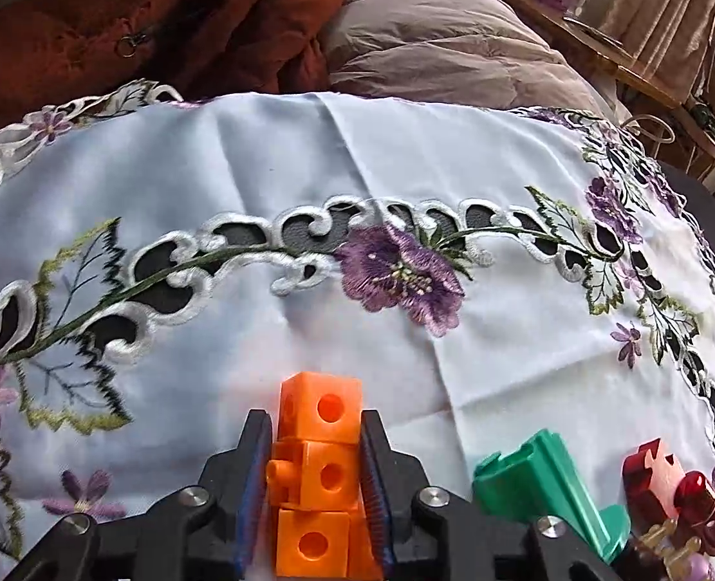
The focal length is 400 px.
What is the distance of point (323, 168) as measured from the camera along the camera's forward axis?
19.2 cm

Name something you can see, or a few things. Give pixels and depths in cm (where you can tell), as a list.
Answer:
- rust jacket (167, 15): 31.6 cm
- brown studded brush (650, 575)
- mauve duvet (437, 41): 36.6 cm
- white embroidered tablecloth (386, 176): 20.0 cm

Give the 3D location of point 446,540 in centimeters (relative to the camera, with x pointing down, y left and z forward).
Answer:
(4.6, -1.8, 6.2)

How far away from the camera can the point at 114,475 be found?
0.315 ft

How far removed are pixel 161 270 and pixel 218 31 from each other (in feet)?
1.090

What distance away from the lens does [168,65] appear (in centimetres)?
33.6

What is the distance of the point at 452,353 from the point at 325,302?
5.5cm

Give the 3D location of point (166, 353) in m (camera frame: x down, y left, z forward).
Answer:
(0.021, 0.065, 0.123)

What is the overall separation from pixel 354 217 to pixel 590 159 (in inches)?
9.57

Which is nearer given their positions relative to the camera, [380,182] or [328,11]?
[380,182]

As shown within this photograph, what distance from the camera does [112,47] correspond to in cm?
28.5

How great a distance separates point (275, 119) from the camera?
0.208 m

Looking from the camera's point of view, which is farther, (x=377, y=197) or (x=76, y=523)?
(x=377, y=197)

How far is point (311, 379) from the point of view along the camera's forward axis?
10.9 centimetres

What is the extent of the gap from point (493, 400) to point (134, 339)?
0.453ft

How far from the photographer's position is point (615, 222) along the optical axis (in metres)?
0.248

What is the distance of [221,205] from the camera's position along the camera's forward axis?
16.4 cm
